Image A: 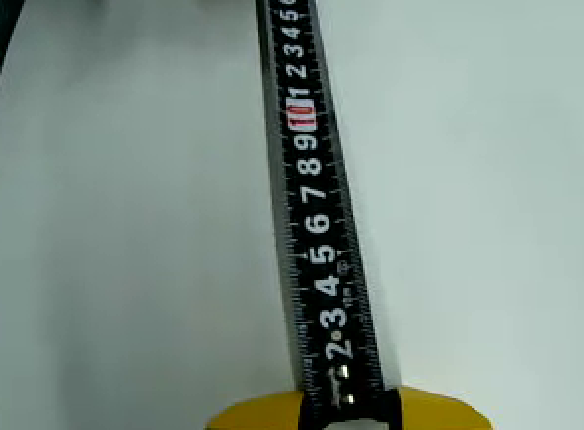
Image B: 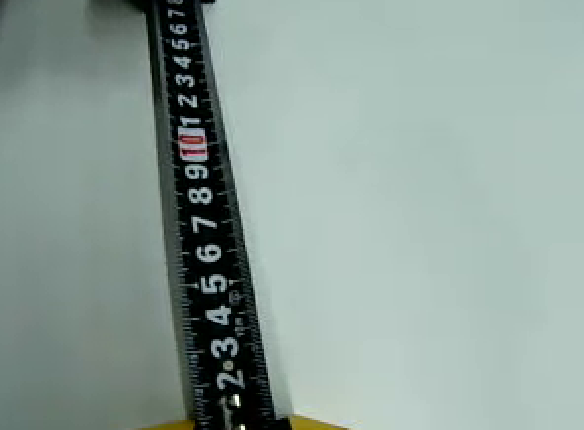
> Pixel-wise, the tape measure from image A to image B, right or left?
left
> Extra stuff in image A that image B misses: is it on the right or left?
left
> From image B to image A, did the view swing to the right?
no
